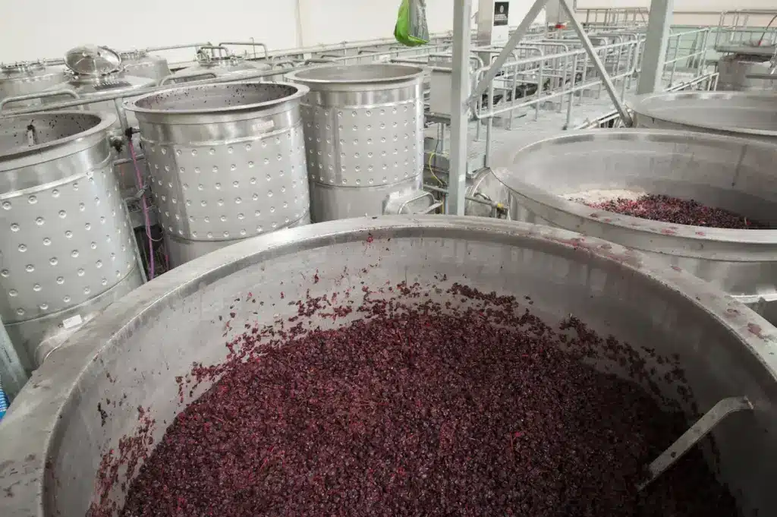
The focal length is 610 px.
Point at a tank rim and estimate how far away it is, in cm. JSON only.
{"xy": [218, 110], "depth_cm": 402.6}
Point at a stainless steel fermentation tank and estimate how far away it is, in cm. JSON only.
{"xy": [224, 162], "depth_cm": 416.3}
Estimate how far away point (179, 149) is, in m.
4.125
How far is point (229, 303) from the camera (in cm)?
362.6
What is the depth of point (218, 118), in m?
4.056
